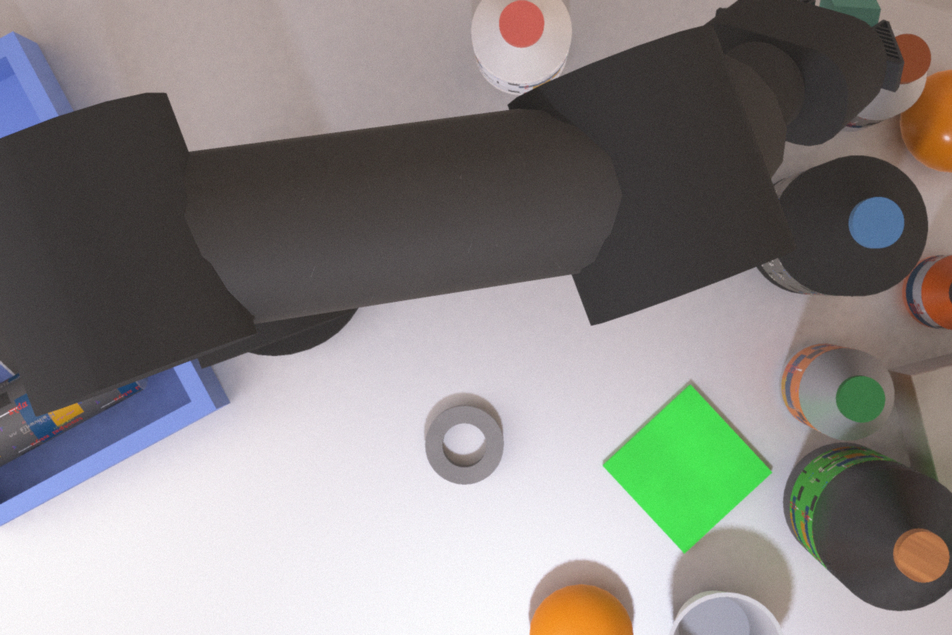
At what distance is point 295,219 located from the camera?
0.929 m

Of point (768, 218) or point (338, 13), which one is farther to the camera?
point (338, 13)

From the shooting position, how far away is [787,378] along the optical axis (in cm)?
152.4

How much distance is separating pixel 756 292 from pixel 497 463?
227 mm

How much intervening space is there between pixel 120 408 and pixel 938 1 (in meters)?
1.266

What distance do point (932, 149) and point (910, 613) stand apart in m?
0.340

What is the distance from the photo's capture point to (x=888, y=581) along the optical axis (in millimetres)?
1301

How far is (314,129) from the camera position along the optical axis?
1572mm

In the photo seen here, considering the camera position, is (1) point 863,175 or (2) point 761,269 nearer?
(1) point 863,175

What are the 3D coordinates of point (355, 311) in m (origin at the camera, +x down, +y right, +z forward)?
(-0.005, -0.088, 1.563)

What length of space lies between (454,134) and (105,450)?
61.8 cm

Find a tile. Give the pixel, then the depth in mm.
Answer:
(687,468), 1562 mm

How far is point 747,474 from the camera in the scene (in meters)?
1.561

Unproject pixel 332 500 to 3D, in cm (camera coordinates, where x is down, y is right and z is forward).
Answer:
(13.5, -10.6, 157.6)

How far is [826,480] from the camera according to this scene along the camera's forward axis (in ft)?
4.675

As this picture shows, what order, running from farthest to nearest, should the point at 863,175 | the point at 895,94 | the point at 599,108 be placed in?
the point at 895,94
the point at 863,175
the point at 599,108

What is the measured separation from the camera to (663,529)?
1.563 m

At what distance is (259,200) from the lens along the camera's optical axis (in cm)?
92.6
